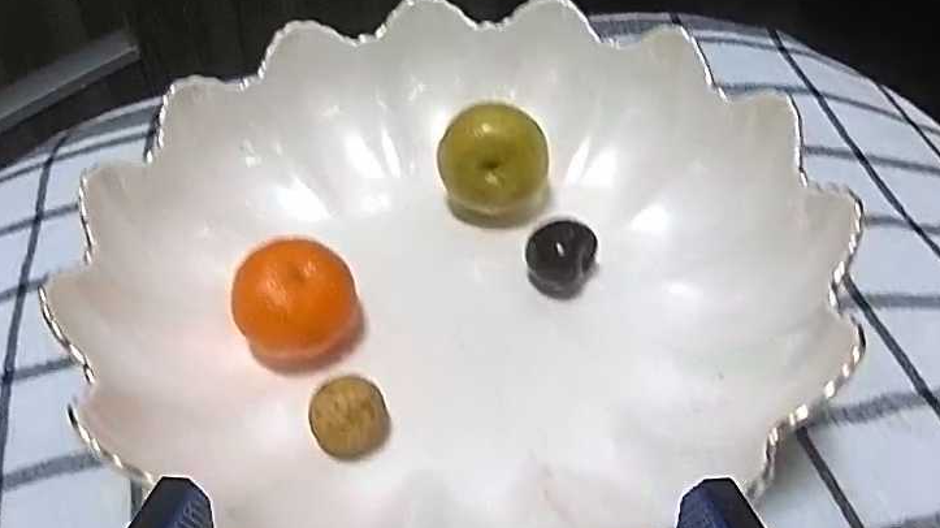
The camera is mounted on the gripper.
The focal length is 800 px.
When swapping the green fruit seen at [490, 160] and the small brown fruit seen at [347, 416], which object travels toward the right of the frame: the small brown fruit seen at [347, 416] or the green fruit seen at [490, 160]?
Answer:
The small brown fruit
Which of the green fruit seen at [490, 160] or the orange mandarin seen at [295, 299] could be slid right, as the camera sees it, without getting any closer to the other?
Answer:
The green fruit
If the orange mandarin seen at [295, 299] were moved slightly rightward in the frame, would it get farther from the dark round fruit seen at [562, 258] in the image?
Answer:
No
